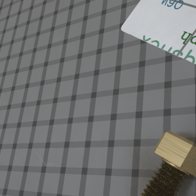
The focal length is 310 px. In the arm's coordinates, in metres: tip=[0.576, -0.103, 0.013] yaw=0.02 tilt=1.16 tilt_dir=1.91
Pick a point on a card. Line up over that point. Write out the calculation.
Card: at (192, 30)
Where the gripper would land if lowered straight down: (179, 178)
Error right in the picture: about 0.017 m
Error up in the picture: about 0.092 m
Picture right, in the arm's axes = (cos(yaw), sin(yaw)) = (cos(0.02), sin(0.02)) = (1.000, 0.020)
Picture up, in the arm's axes = (-sin(yaw), cos(yaw)) = (-0.020, 1.000)
Move = error right * picture right + error up * picture up = 0.017 * (1.000, 0.020) + 0.092 * (-0.020, 1.000) = (0.015, 0.092) m
Goal = tip + move = (0.576, -0.103) + (0.015, 0.092) = (0.591, -0.011) m
Length of the move = sqrt(0.015^2 + 0.092^2) = 0.093 m
Lined up before moving (within 0.02 m)? 0.093 >= 0.02, so no
